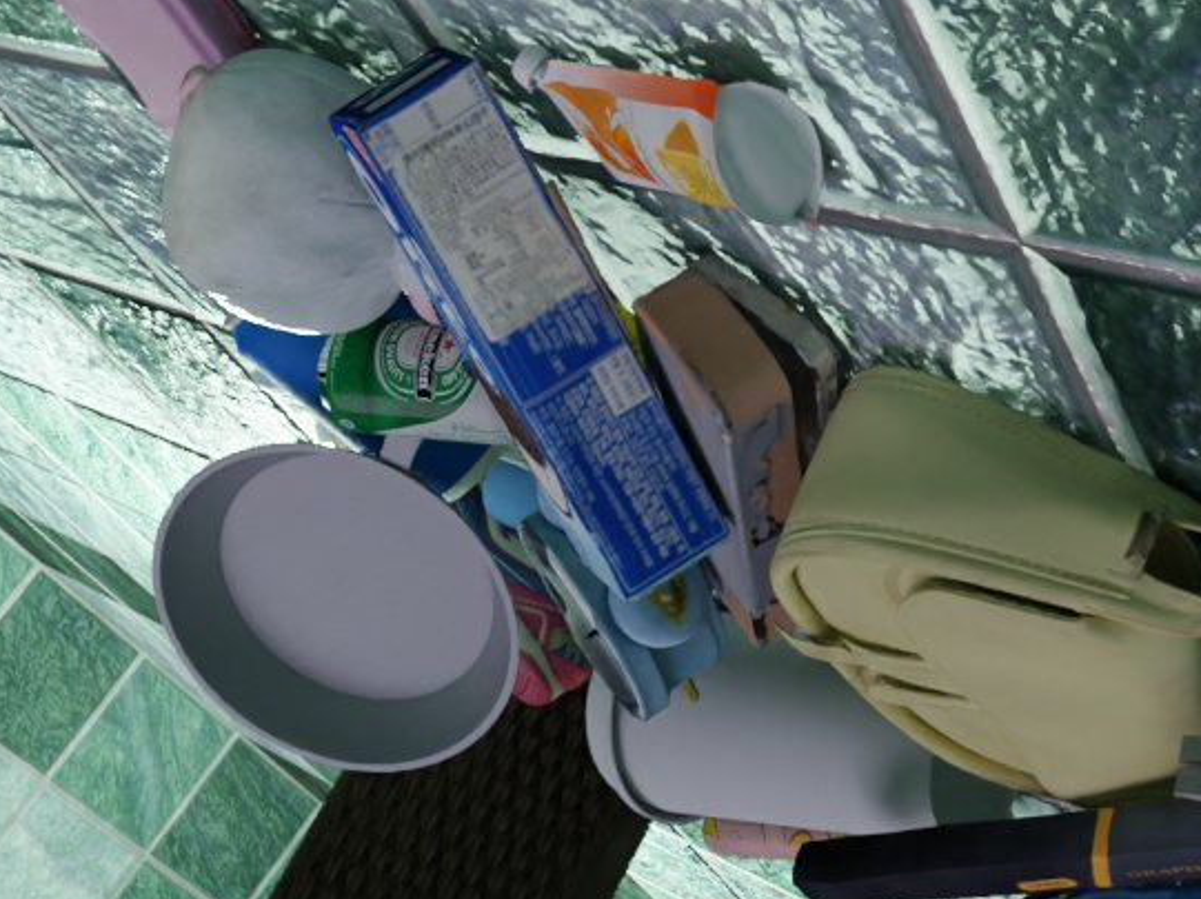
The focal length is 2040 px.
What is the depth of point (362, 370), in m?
1.010
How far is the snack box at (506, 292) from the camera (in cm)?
80.9
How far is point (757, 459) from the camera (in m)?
0.837
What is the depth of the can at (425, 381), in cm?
91.0
